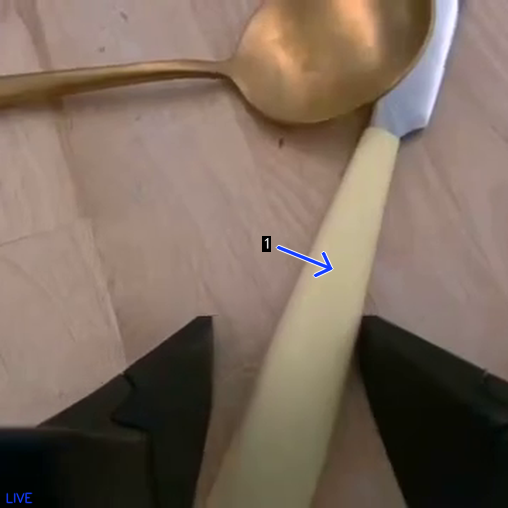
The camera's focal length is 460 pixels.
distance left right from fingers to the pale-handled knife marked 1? Maybe 0.8 centimeters to the right.
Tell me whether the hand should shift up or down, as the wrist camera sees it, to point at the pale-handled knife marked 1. Move the hand up.
